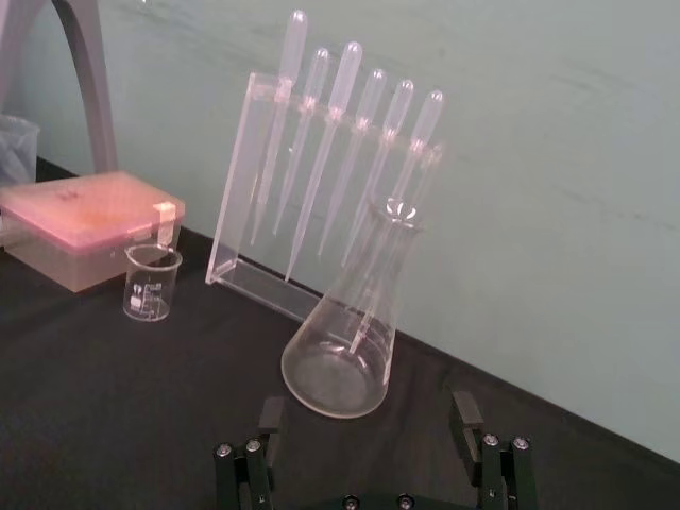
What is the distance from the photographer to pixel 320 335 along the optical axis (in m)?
0.327

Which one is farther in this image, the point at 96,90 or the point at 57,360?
the point at 96,90

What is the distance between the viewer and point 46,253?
321mm

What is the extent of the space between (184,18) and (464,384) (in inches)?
27.04

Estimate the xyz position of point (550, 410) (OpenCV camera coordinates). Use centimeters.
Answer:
(19.5, 14.1, 39.1)

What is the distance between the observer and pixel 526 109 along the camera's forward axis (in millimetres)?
549

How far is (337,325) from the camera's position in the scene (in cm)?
31.9

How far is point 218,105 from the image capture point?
700 millimetres

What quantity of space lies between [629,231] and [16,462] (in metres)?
0.663

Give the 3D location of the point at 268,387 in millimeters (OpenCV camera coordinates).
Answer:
(-56, 92, 305)

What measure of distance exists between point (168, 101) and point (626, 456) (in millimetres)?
803

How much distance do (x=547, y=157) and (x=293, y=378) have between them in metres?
0.456

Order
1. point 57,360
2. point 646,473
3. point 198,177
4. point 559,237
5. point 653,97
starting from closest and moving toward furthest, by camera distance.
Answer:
point 57,360 → point 646,473 → point 653,97 → point 559,237 → point 198,177

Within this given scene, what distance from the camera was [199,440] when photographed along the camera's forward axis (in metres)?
0.251

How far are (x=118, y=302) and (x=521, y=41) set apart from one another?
547 mm

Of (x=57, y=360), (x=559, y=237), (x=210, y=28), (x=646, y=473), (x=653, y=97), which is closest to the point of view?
(x=57, y=360)

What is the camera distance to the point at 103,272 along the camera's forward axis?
1.118 feet

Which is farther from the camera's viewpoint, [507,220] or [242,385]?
[507,220]

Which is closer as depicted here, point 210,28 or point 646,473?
point 646,473

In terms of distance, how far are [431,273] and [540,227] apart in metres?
0.171

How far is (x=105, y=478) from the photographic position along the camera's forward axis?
21.5cm

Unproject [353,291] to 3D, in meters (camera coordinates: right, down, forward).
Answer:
(0.006, 0.021, 0.297)

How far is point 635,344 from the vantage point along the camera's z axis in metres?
0.600
